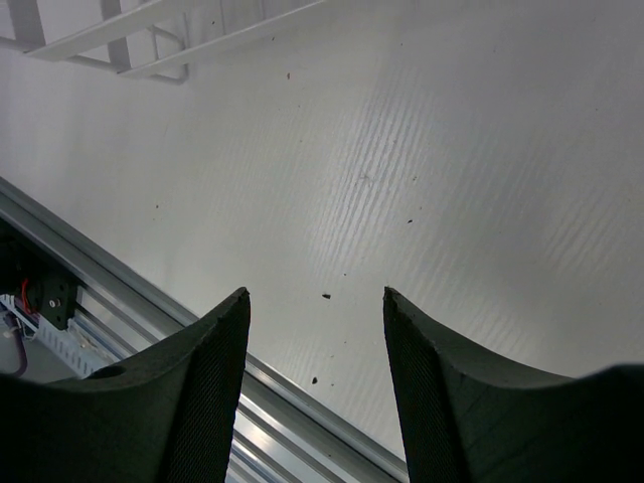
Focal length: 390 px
Query: Does the spot at pixel (306, 269) appear closer to the camera than the spot at pixel (171, 282) in this picture? (Y/N)
Result: Y.
Query: Which is the more distant of the spot at pixel (483, 391) and the spot at pixel (533, 151)?
Result: spot at pixel (533, 151)
Query: Checking: how far is the spot at pixel (550, 240) from my camera right now? (in millimetres) Digits only.
Result: 203
Query: What's the camera's distance to the spot at pixel (534, 120)? (in millimetres) Digits only.
Result: 196
Query: Straight-line distance, the spot at pixel (533, 151) to the spot at pixel (483, 391)? (in millimetres) Digits only.
Result: 178
Query: Estimate how far from the lens the spot at pixel (561, 76) is. (in millimetres) Digits only.
Result: 187
